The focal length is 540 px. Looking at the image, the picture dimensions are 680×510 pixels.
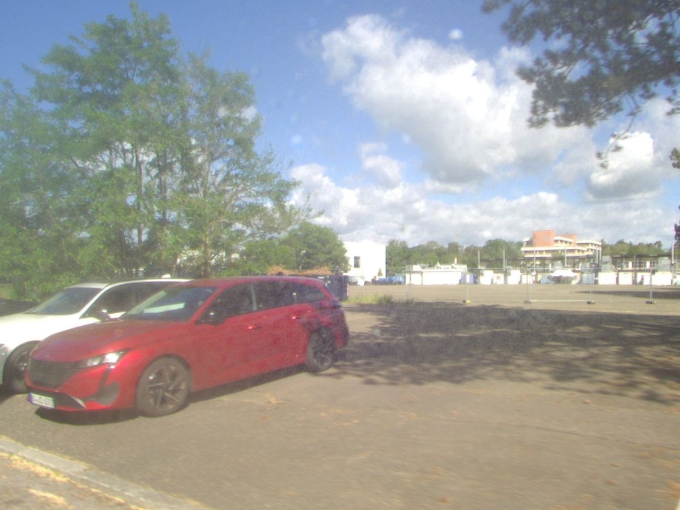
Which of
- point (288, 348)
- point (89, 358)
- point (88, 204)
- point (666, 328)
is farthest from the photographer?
point (88, 204)

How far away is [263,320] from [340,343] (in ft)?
5.85

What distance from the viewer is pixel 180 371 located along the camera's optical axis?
608 centimetres

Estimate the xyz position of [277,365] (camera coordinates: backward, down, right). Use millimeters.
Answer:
(-7323, 1456, -844)

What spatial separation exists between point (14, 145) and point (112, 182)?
131 inches

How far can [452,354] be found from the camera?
9.31 metres

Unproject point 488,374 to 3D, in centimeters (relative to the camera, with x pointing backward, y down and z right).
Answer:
(-762, 165, 213)

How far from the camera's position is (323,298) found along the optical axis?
854 centimetres

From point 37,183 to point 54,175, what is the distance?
0.74m

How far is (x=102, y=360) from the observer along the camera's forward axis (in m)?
5.67

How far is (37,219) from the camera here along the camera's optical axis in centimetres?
1783

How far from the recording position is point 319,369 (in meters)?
7.98

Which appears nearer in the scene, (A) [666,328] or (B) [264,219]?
(A) [666,328]

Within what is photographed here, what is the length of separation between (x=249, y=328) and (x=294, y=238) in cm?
1414

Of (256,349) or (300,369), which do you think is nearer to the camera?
(256,349)

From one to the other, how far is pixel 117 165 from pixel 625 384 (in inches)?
707

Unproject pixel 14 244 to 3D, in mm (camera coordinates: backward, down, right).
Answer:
(-16454, -277, -9694)

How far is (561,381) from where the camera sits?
23.2ft

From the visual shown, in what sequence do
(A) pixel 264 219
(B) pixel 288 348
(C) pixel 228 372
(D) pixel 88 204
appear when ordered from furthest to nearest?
(A) pixel 264 219, (D) pixel 88 204, (B) pixel 288 348, (C) pixel 228 372

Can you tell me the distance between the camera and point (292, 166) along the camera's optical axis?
25.5 metres

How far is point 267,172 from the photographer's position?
2397 cm

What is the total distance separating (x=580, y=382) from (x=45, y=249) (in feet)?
50.2

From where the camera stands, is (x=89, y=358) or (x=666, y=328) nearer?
(x=89, y=358)
